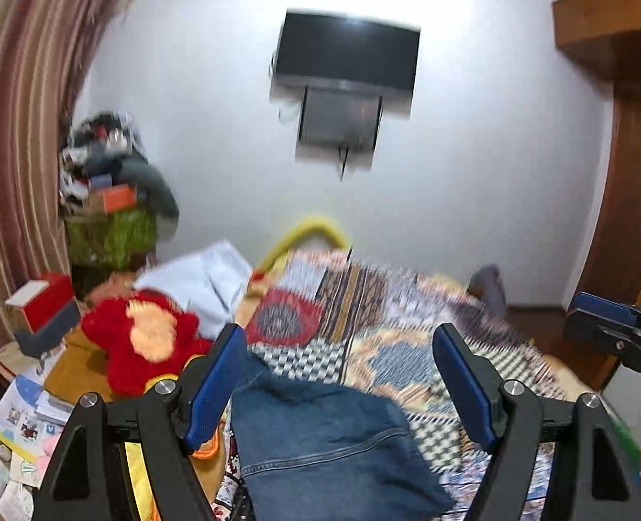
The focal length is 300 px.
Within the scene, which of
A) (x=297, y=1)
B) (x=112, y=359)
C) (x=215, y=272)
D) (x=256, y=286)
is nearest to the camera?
(x=112, y=359)

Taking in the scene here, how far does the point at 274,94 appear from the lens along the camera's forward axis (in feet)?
4.587

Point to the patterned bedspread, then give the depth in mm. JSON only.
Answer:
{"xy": [415, 364], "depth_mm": 536}

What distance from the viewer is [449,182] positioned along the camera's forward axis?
1562mm

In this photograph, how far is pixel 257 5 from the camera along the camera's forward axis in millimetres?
1179

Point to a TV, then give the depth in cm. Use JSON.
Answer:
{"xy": [349, 57], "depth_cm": 126.4}

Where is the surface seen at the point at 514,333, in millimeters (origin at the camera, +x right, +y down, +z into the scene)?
(544, 214, 679)

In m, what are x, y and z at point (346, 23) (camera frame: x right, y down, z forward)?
(0.113, -1.262, 1.188)

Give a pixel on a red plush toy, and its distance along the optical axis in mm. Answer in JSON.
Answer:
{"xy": [148, 340], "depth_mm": 516}

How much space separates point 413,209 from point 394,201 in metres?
0.126

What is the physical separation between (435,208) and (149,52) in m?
2.053

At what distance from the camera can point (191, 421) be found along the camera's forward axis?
0.067 m

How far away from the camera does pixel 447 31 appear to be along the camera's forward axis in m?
1.210

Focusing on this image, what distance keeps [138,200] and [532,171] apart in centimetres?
241.7

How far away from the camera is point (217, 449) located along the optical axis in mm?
320

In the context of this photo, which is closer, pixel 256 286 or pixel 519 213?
pixel 256 286

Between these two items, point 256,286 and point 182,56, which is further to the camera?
point 182,56

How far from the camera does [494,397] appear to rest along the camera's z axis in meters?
0.068

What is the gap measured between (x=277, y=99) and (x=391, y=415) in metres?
1.548

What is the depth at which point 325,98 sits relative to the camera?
1.345 m
